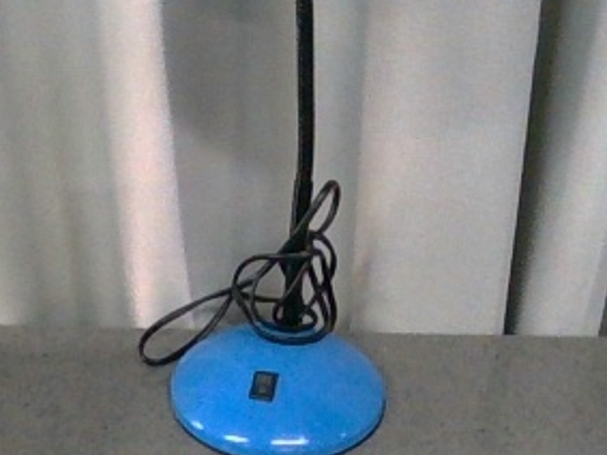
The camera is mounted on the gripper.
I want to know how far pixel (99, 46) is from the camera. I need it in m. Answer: roughly 0.553 meters
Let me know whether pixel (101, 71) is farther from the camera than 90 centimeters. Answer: no
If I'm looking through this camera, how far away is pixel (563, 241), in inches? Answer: roughly 24.1 inches
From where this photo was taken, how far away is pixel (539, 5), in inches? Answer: roughly 21.0 inches
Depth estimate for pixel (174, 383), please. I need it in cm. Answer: roughly 54.9 centimeters
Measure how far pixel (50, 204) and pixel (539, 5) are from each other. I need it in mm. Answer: roughly 360 millimeters
